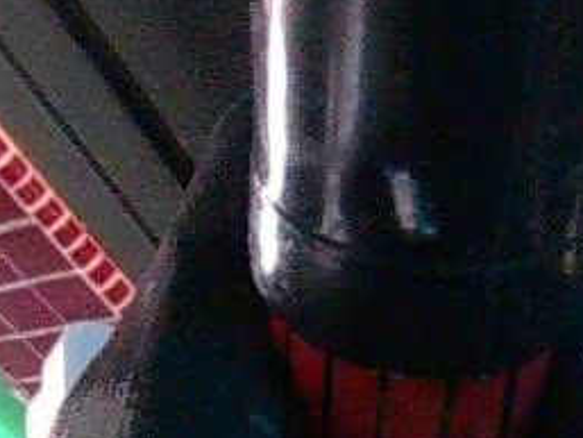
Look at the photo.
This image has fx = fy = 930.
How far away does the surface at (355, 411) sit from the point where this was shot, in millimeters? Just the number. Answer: 65
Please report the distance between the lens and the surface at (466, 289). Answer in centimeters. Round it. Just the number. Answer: 6
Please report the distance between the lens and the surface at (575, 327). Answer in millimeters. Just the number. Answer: 69
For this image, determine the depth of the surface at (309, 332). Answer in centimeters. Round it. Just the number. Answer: 6
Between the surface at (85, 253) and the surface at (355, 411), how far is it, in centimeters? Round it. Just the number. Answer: 66
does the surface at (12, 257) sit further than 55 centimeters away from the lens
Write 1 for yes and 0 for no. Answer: 1
